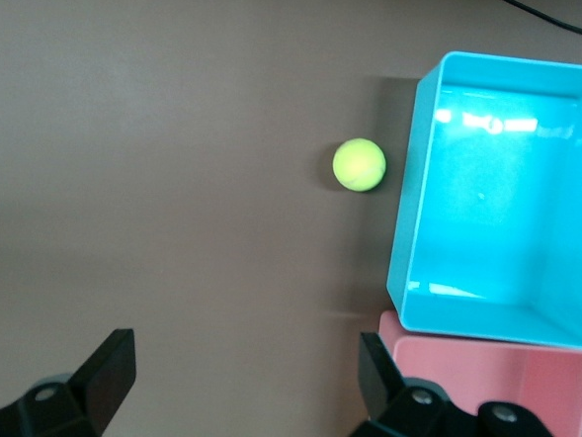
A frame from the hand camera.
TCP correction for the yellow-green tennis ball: right: 117 mm; up: 69 mm
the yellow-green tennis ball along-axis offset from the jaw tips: 310 mm
